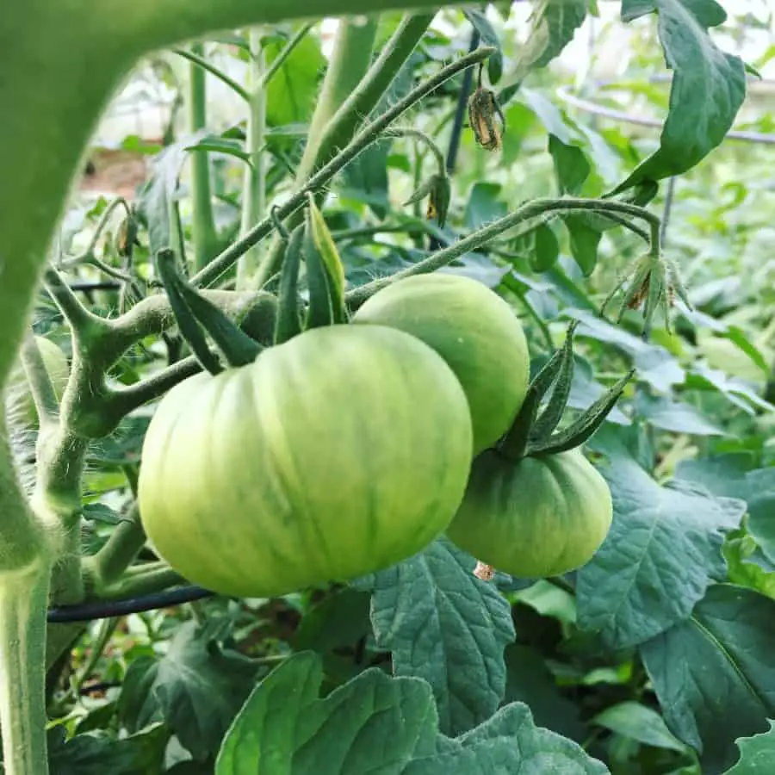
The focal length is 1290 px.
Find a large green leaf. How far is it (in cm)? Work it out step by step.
Location: (444, 631)
Edge pixels: (412, 557), (484, 719)
Apparent size = √((484 − 412)² + (719 − 557)²) = 177 px
Actual size ≈ 5.5 cm
Depth = focal length × actual size / apparent size = 1290 × 5.5 / 177 = 40.1 cm
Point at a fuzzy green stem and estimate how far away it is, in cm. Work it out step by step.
Location: (494, 232)
Edge pixels: (344, 296), (657, 216)
Apparent size = √((657 − 344)² + (296 − 216)²) = 323 px
Actual size ≈ 8.6 cm
Depth = focal length × actual size / apparent size = 1290 × 8.6 / 323 = 34.3 cm
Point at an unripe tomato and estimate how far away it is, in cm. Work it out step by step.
Location: (306, 461)
Edge pixels: (143, 521), (466, 405)
Apparent size = √((466 − 143)² + (521 − 405)²) = 343 px
Actual size ≈ 7.0 cm
Depth = focal length × actual size / apparent size = 1290 × 7.0 / 343 = 26.3 cm
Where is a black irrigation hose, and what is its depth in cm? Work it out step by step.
Location: (126, 604)
Edge pixels: (48, 618), (213, 592)
Apparent size = √((213 − 48)² + (618 − 592)²) = 167 px
Actual size ≈ 5.1 cm
Depth = focal length × actual size / apparent size = 1290 × 5.1 / 167 = 39.4 cm
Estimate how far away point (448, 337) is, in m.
0.293
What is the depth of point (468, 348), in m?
0.294
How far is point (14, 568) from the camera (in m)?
0.326
